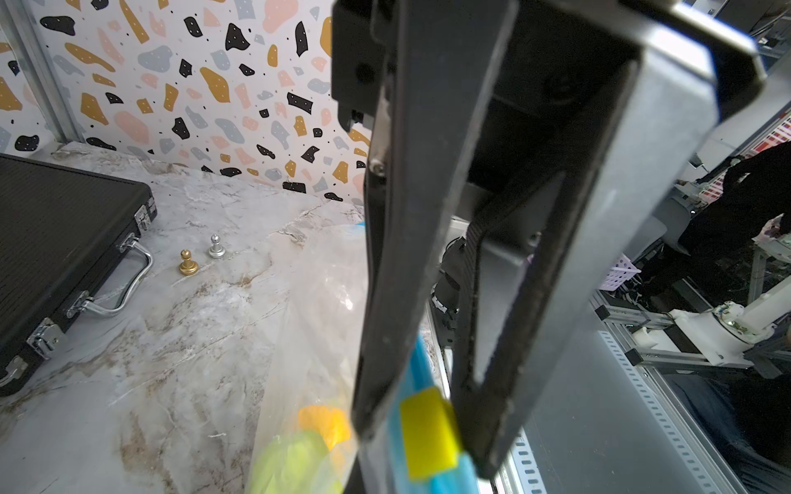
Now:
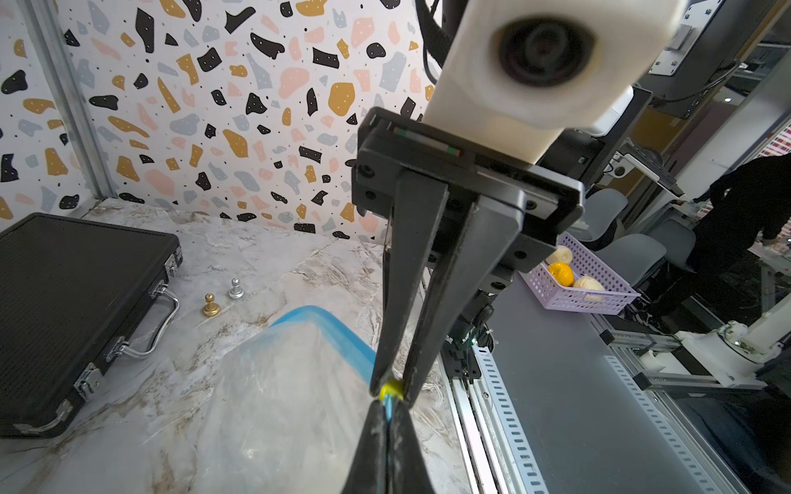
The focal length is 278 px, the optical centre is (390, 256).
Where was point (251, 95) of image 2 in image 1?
[231, 26]
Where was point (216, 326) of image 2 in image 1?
[193, 285]
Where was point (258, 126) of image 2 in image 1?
[241, 65]
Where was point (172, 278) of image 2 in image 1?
[145, 232]
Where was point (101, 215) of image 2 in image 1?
[64, 160]
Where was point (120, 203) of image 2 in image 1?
[87, 148]
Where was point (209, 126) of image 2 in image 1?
[184, 62]
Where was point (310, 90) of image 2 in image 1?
[299, 24]
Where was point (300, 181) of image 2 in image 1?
[289, 134]
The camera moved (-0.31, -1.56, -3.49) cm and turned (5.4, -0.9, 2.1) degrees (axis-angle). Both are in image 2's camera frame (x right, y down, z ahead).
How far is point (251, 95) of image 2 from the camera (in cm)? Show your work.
Same point in image 1: (231, 26)
Lens distortion: small, but non-square pixels can throw off triangulation
Depth ≈ 57.1 cm
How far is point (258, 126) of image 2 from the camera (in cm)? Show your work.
Same point in image 1: (241, 65)
Lens distortion: small, but non-square pixels can throw off triangulation
Depth ≈ 60.5 cm
